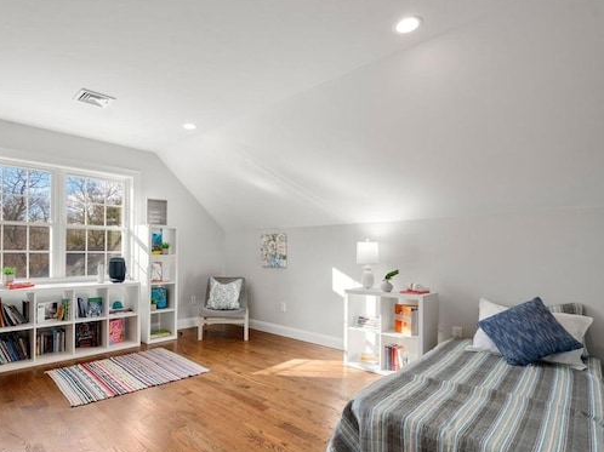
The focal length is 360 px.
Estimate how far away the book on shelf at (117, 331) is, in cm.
417.6
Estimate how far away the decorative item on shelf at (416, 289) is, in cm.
342.4
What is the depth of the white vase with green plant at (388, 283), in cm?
352.5
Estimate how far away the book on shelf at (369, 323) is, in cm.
379.7
